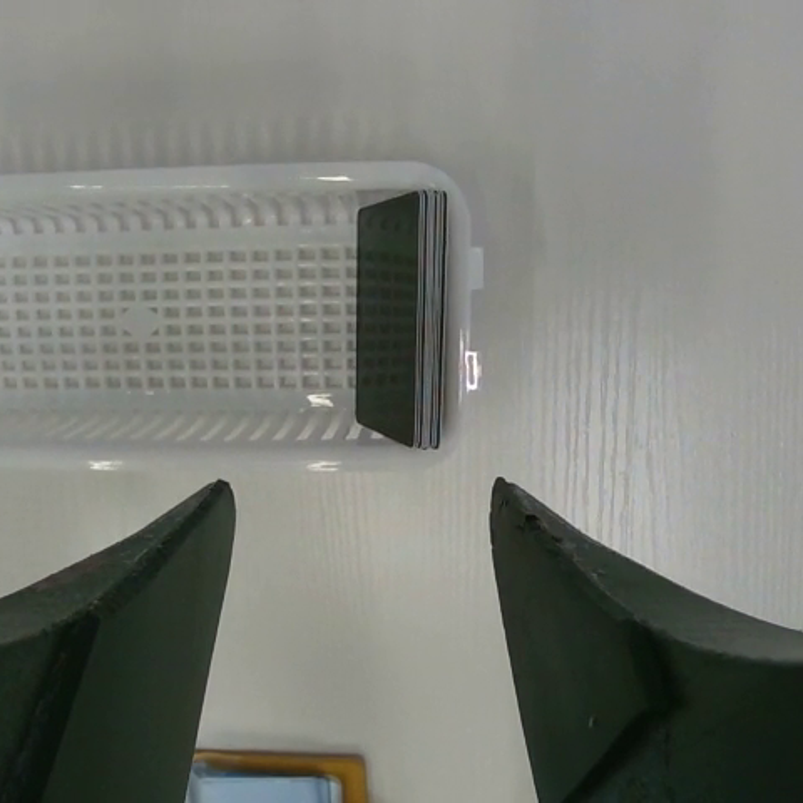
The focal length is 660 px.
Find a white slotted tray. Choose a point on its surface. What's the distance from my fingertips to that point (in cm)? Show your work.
Where the fingertips would meet: at (361, 496), depth ≈ 14.9 cm
White slotted tray: at (112, 318), depth ≈ 27.6 cm
Ahead = object depth − fingertip depth = 27.6 − 14.9 = 12.7 cm
Right of the fingertips ≈ -10.8 cm
Down from the fingertips ≈ -5.8 cm
Straight-line distance = √(ahead² + right² + down²) = √(12.7² + (-10.8)² + (-5.8)²) = 17.7 cm
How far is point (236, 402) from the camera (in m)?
0.277
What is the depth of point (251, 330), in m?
0.271
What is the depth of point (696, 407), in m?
0.262
